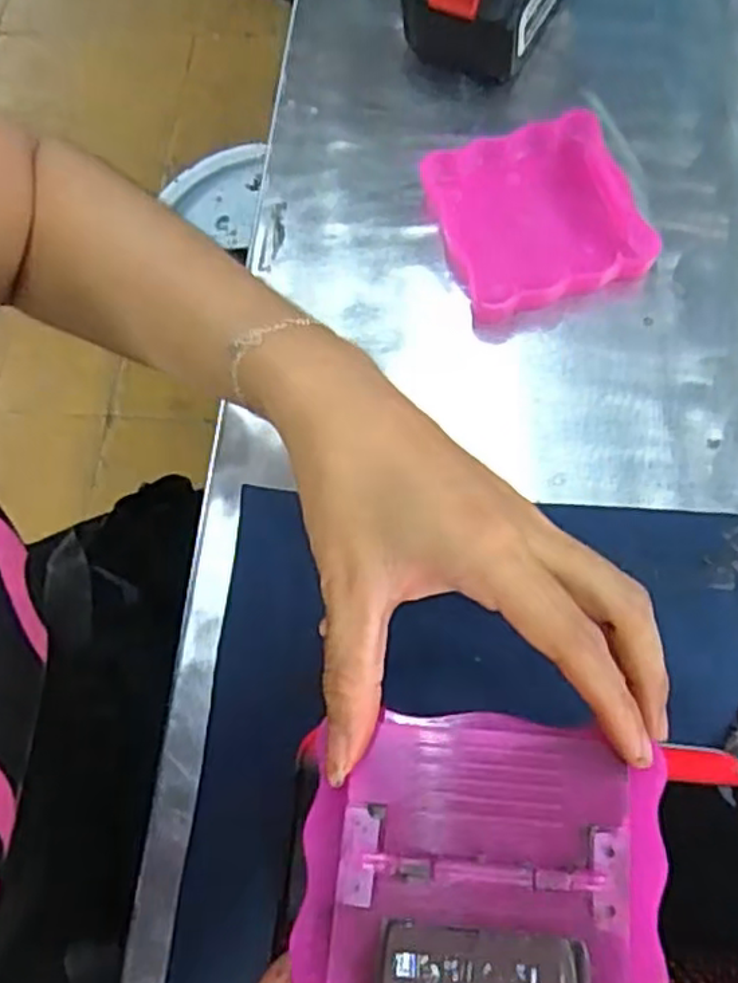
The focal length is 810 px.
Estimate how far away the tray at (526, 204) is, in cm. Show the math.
Opposite edges: (443, 247), (628, 183)
Actual size: about 11.2 cm
Size in the image = sqrt((628 - 443)^2 + (247 - 183)^2) = 196 px
Depth = focal length * actual size / size in the image = 810 * 11.2 / 196 = 46.3 cm
